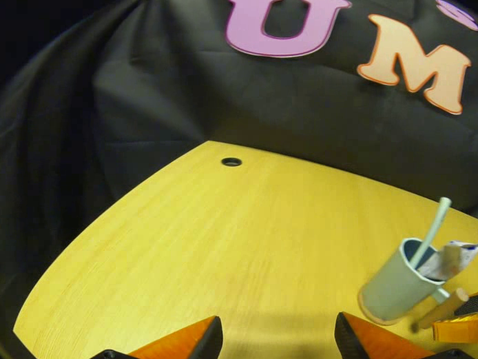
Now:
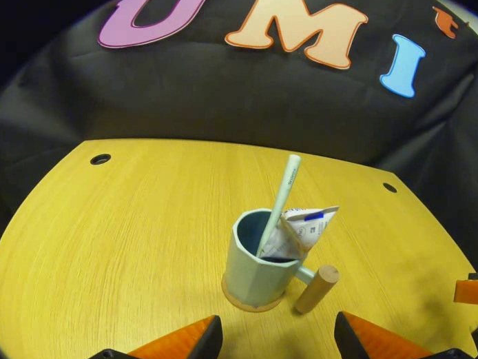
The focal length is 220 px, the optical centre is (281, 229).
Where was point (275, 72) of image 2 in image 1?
[398, 109]
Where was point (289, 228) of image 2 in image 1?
[454, 253]
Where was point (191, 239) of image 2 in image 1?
[331, 254]
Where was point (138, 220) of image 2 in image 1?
[280, 227]
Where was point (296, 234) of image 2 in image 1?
[458, 259]
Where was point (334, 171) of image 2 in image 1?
hidden
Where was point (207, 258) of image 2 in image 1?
[346, 273]
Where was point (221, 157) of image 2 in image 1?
[347, 184]
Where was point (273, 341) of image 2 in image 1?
hidden
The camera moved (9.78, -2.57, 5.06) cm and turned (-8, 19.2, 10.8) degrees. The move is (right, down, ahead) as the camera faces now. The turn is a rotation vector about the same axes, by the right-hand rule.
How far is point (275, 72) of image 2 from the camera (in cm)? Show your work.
Match in image 1: (398, 109)
Lens distortion: too large to triangulate
Depth ≈ 40.8 cm
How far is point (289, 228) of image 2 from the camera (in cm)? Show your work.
Match in image 1: (454, 253)
Lens distortion: too large to triangulate
Depth ≈ 16.2 cm
